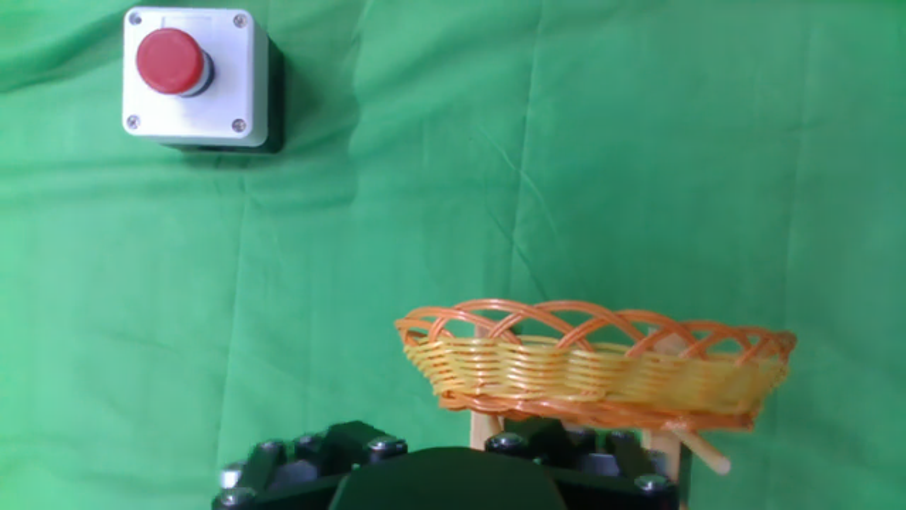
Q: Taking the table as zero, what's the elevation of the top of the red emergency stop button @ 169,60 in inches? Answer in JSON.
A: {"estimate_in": 3.7}
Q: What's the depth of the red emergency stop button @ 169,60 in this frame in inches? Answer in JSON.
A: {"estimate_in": 13.0}
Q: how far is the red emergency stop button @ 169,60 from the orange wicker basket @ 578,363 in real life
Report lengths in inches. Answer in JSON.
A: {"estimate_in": 10.0}
